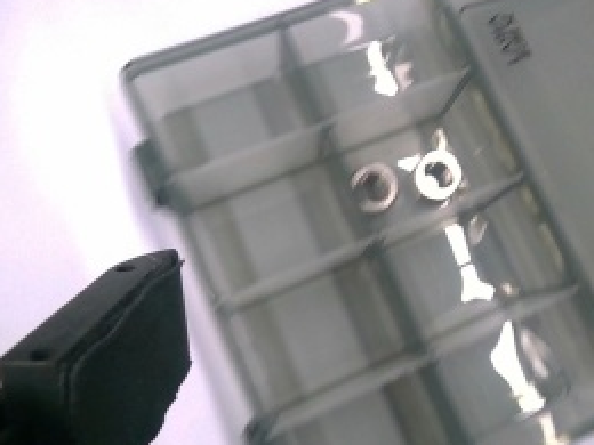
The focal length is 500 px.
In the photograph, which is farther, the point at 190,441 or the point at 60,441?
the point at 190,441

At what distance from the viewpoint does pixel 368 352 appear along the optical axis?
0.211 m

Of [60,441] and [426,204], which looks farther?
[426,204]

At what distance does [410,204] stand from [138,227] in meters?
0.121

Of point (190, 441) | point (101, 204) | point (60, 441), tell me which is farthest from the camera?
point (101, 204)

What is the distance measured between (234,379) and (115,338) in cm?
14.7

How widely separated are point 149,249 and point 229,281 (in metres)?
0.037

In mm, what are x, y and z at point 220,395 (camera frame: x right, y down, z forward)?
(-31, 73, 209)

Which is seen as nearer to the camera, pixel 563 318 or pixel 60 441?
pixel 60 441

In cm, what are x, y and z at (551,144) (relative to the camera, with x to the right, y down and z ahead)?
(12.1, -3.7, 22.4)

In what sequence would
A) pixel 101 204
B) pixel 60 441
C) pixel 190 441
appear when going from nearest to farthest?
pixel 60 441, pixel 190 441, pixel 101 204

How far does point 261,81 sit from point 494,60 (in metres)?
0.109

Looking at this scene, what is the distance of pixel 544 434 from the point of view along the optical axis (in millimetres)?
191

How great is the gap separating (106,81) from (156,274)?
7.07 inches

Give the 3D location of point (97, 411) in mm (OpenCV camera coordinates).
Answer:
(-26, 25, 68)

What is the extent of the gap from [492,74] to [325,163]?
0.290 ft

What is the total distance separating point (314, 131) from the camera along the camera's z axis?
192 millimetres

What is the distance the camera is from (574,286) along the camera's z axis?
0.178 m

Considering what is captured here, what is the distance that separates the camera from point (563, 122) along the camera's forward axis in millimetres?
227

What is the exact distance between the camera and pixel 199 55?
20.1cm

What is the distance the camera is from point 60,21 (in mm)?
246

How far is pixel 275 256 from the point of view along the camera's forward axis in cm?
22.0

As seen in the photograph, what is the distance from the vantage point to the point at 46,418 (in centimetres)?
6.3
